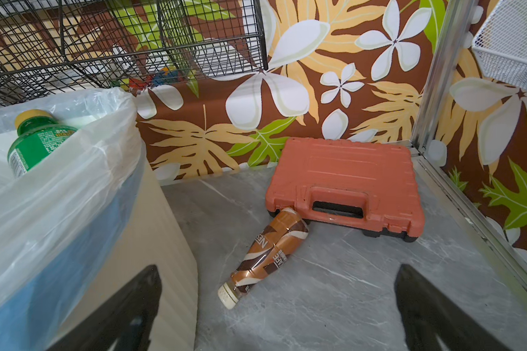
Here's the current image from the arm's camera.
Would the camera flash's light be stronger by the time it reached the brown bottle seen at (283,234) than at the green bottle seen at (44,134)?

No.

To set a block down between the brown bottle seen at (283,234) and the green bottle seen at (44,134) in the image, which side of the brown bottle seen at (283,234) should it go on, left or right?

Left.

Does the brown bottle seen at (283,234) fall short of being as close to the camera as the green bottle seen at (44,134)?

Yes.

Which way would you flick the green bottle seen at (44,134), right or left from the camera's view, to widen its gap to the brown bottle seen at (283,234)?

Left.

